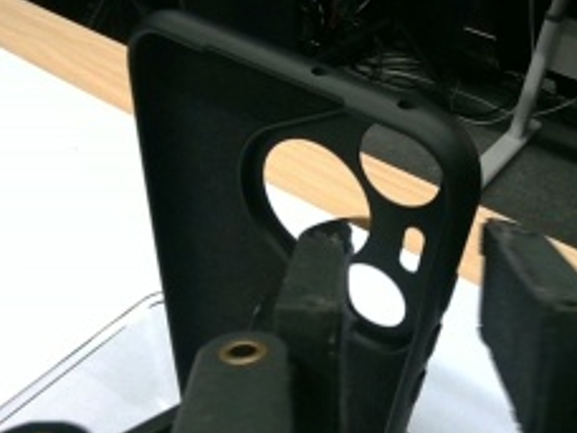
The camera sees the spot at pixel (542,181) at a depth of 144.4 cm.
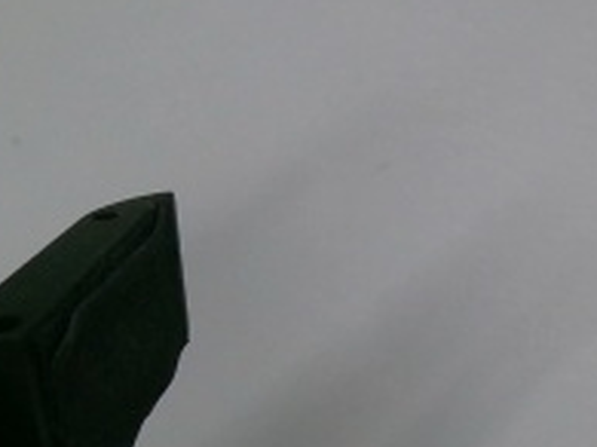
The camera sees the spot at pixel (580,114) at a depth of 23.7 cm.
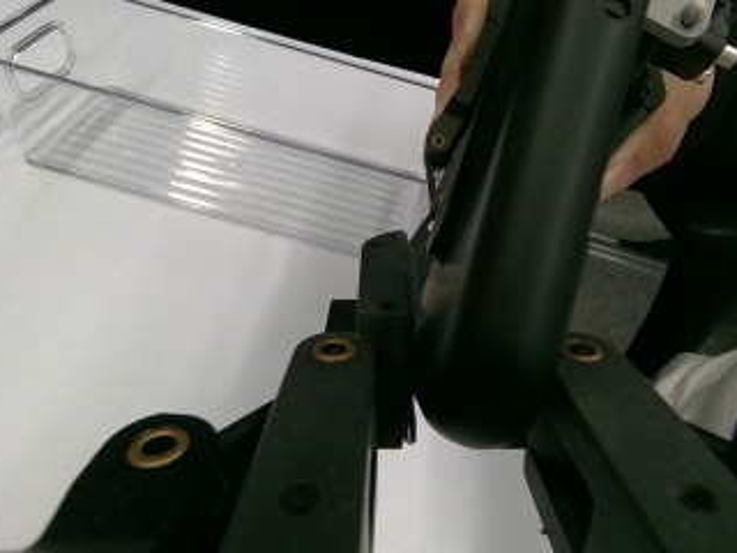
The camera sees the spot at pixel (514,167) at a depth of 6.9 cm.
